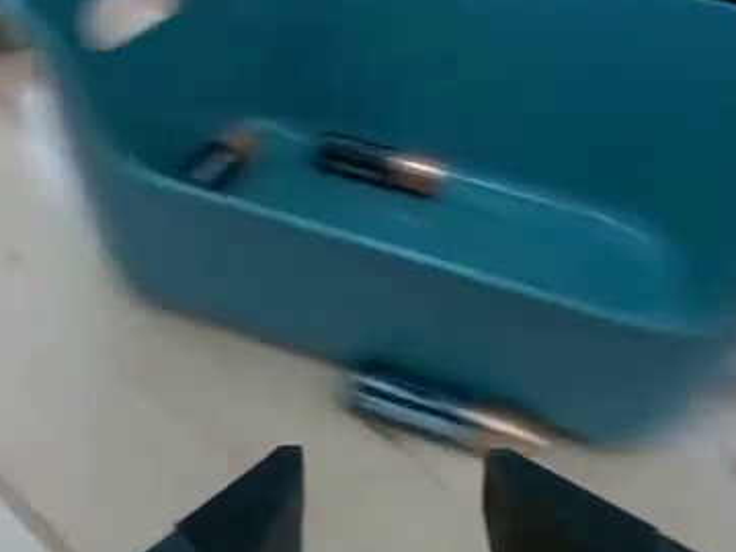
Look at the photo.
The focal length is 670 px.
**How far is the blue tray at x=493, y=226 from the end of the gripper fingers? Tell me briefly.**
The gap between the jaw tips and the blue tray at x=493, y=226 is about 16.0 centimeters.

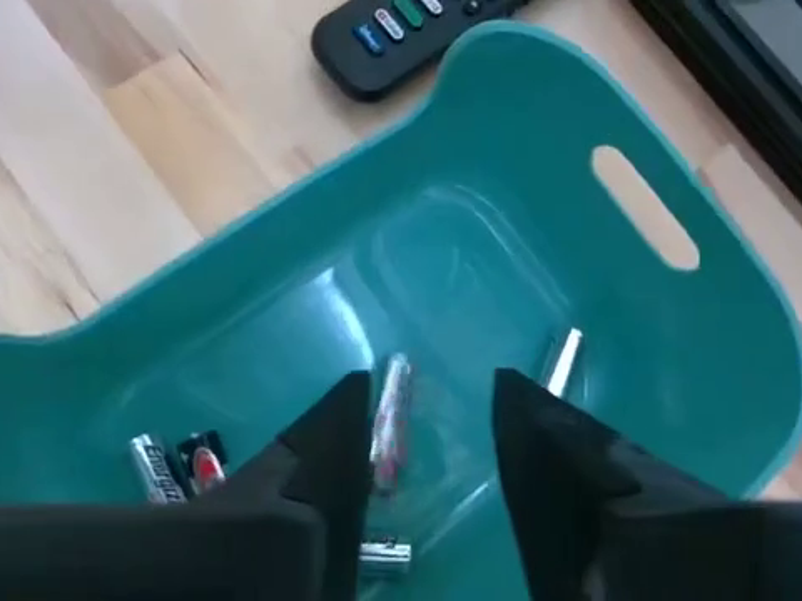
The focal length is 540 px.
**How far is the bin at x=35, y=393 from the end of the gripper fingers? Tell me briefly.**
The gap between the jaw tips and the bin at x=35, y=393 is about 11.6 centimeters.

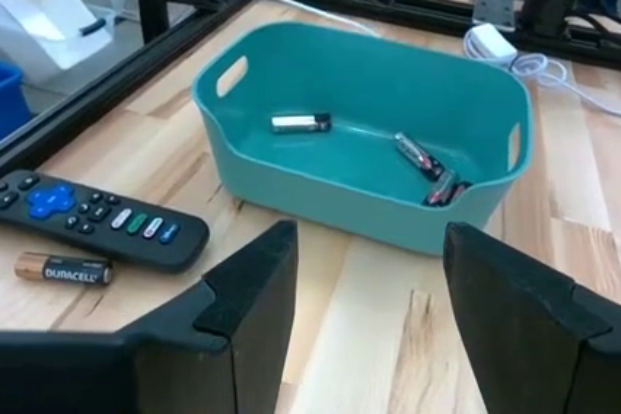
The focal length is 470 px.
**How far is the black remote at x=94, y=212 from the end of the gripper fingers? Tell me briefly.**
The gap between the jaw tips and the black remote at x=94, y=212 is about 22.3 centimeters.

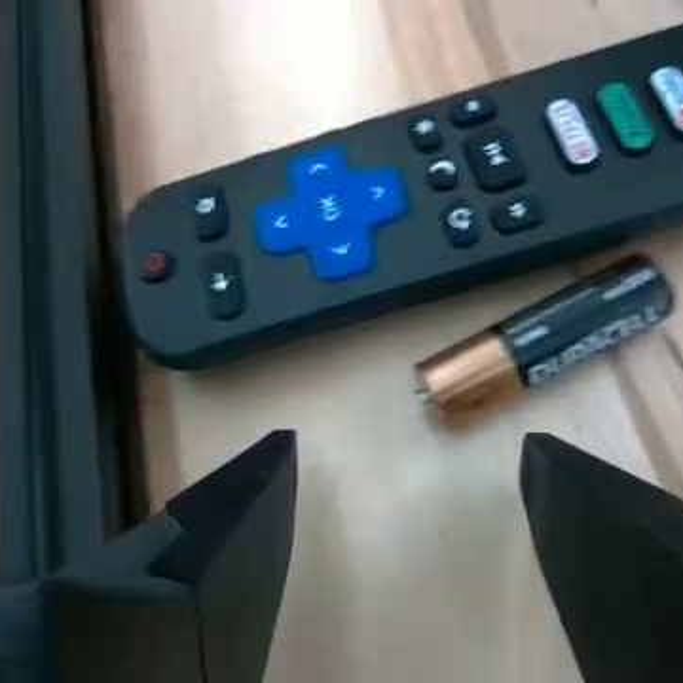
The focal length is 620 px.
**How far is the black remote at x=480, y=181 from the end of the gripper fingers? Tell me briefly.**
The gap between the jaw tips and the black remote at x=480, y=181 is about 5.2 centimeters.

